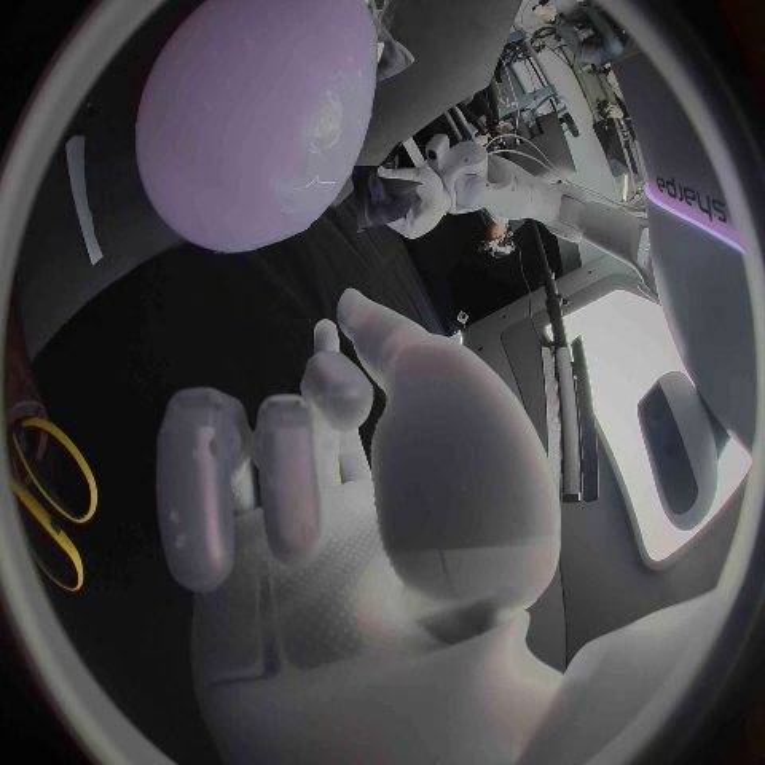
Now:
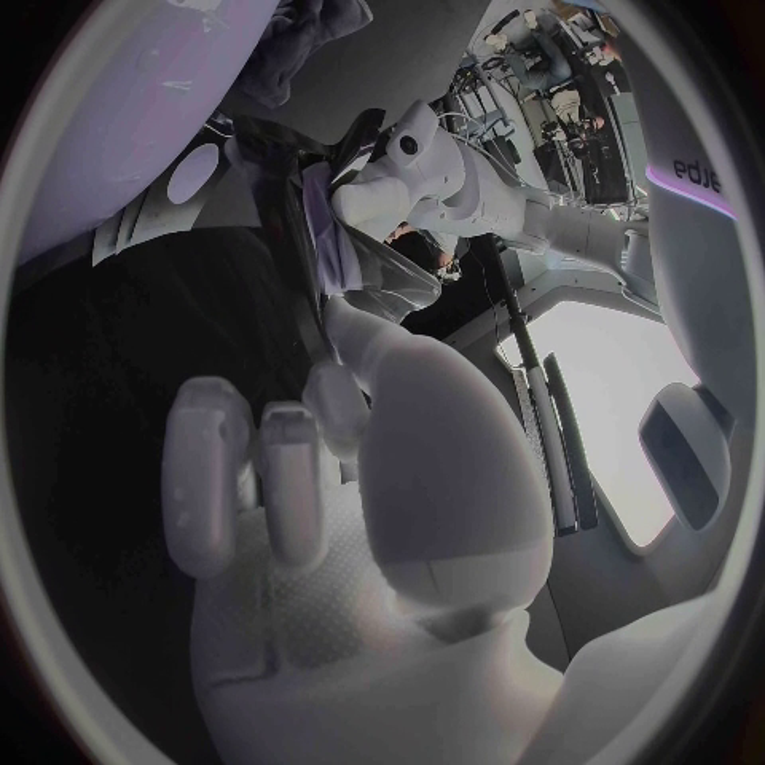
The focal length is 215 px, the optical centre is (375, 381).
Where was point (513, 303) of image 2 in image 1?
[551, 285]
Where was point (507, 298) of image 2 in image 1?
[545, 280]
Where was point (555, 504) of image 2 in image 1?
[565, 472]
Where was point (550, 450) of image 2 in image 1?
[566, 422]
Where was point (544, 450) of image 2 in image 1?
[561, 421]
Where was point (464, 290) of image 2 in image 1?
[518, 265]
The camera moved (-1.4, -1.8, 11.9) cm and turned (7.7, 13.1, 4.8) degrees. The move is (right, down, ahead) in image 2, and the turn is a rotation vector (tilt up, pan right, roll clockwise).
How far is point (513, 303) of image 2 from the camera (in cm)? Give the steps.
Same point in image 1: (551, 285)
Lens distortion: too large to triangulate
Depth ~ 57.2 cm
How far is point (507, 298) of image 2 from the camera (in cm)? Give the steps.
Same point in image 1: (545, 280)
Lens distortion: too large to triangulate
Depth ~ 57.9 cm
